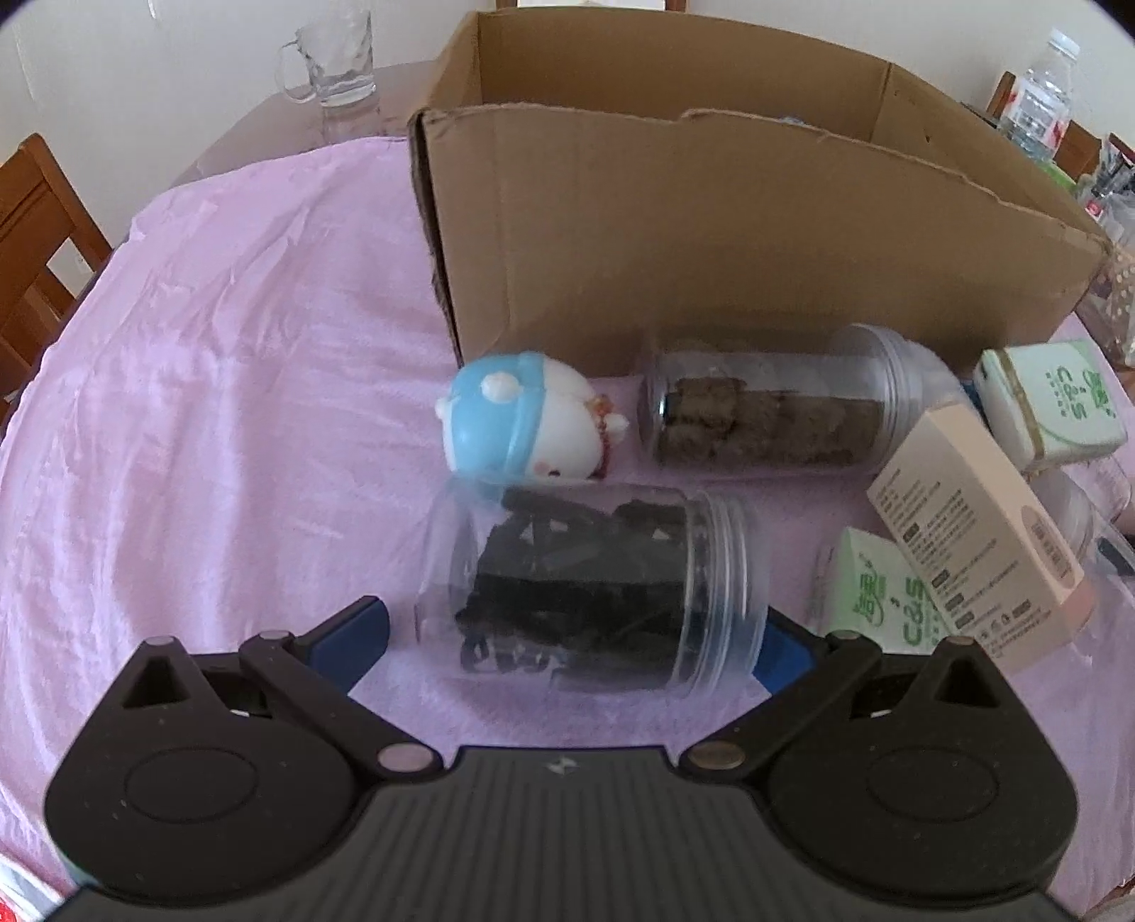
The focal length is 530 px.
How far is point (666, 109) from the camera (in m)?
0.275
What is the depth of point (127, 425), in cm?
18.3
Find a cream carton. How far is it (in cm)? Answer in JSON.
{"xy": [1002, 577], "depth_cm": 10.1}
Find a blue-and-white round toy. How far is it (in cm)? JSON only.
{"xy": [526, 414], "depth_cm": 13.6}
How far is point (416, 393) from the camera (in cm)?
19.2
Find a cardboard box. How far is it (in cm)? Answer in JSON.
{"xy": [612, 177], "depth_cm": 12.0}
